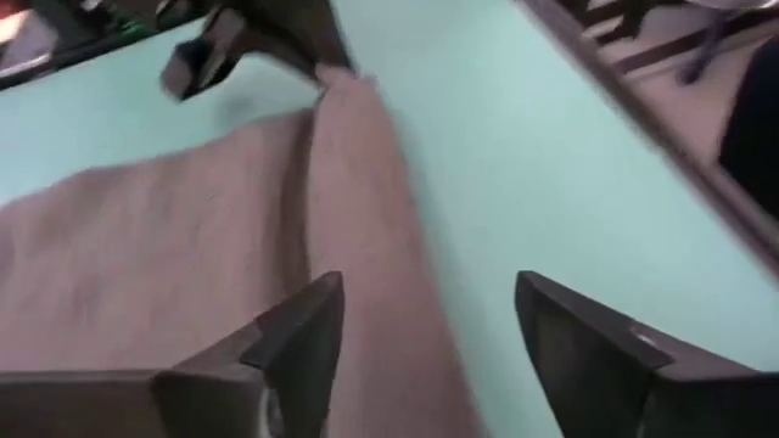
Input: Is the cloth @ <166, 243> on the left or right of the gripper as seen in the photo? Reply in plain English.
Output: I'm going with left.
Input: Robot self-check: advance 70 millimeters in gripper direction; still short of the cloth @ <166, 243>? Write 1 for yes and 0 for no.
Output: 1
